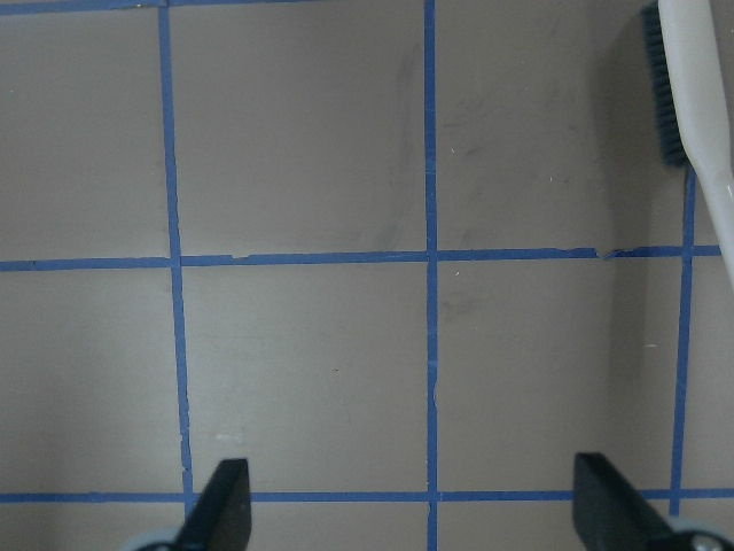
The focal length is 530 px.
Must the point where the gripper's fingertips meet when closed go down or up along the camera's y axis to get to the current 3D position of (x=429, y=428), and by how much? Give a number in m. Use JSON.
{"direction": "down", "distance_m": 0.094}

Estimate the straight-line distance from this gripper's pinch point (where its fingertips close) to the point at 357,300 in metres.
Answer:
0.353

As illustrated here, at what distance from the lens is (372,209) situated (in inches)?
19.66

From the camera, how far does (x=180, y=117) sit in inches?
19.41

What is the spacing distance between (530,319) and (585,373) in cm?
7.6

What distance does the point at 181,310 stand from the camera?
0.515m

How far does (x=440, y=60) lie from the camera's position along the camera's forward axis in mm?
482

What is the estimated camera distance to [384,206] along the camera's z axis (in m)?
0.499

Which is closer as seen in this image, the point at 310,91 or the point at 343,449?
the point at 310,91

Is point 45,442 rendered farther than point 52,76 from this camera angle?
Yes

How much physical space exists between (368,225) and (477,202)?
0.342 feet

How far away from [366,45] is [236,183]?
0.174 m

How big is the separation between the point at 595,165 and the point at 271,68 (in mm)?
312

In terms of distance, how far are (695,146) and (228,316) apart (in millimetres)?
440

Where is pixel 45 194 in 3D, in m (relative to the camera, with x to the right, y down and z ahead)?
(-0.314, -0.074, 0.504)

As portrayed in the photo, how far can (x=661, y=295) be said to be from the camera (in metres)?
0.502

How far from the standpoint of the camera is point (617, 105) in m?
0.483

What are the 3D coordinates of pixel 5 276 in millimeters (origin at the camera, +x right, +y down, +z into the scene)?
(-360, 4, 515)

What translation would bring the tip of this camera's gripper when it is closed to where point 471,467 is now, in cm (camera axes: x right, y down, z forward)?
(8.6, 13.4, 36.6)

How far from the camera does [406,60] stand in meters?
0.483

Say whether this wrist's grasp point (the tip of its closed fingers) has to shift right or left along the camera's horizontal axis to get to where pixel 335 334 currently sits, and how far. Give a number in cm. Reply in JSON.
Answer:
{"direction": "left", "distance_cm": 4.8}

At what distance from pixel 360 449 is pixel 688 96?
429mm

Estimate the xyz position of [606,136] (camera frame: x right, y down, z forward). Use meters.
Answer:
(0.213, -0.125, 0.486)

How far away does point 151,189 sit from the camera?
0.501 metres

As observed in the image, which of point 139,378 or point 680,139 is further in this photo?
point 139,378
